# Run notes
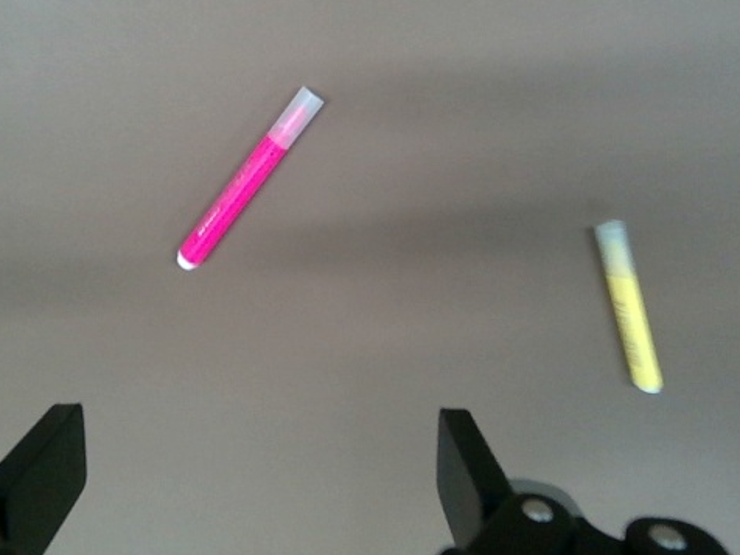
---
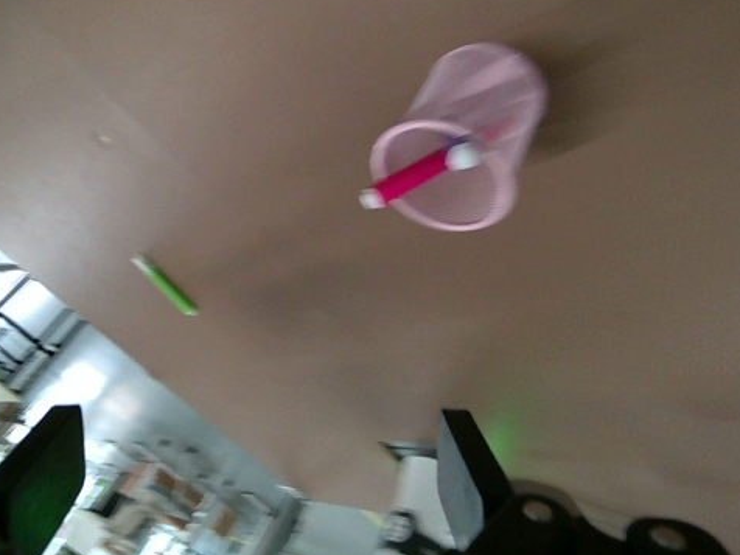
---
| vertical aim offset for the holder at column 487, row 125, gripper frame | up: 8.3 cm |
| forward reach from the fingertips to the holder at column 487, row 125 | 20.1 cm |
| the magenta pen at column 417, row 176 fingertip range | 25.4 cm |
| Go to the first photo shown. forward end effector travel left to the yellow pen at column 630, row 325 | 23.1 cm |
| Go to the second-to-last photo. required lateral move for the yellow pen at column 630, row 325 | right |
